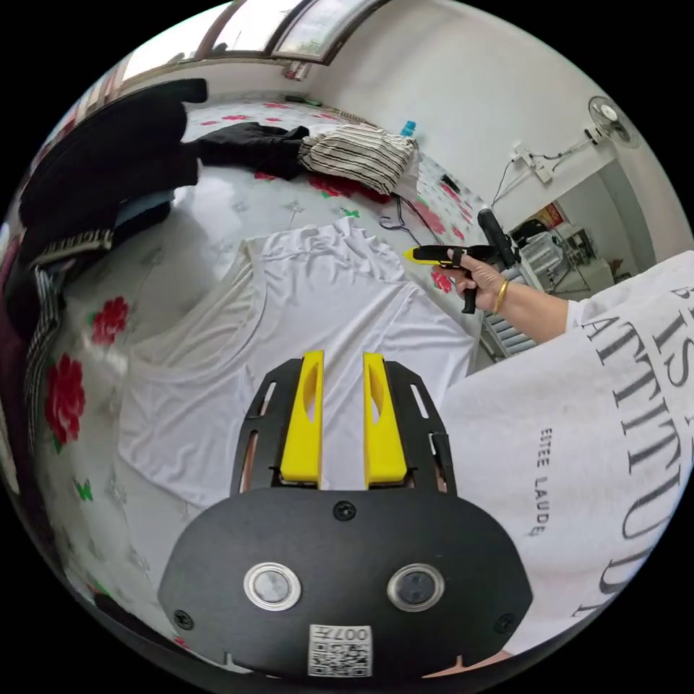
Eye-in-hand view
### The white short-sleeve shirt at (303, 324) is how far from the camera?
That's 28.9 centimeters.

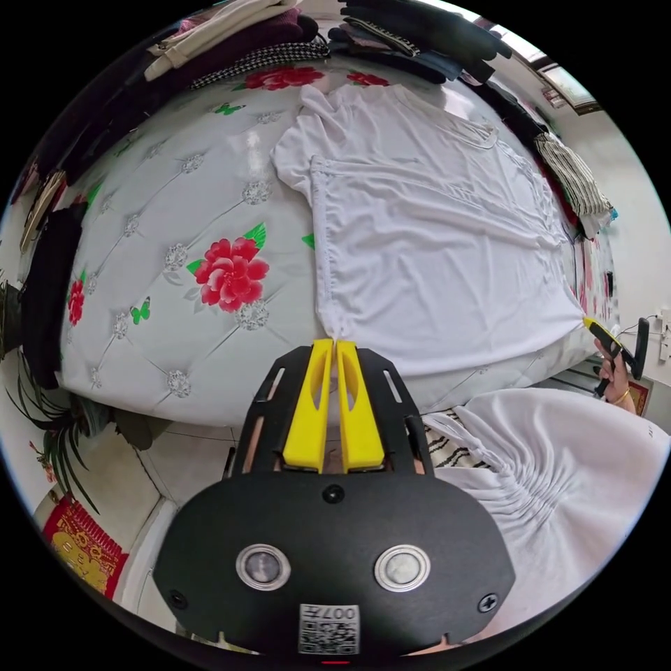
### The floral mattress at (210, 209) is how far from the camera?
That's 16.5 centimeters.

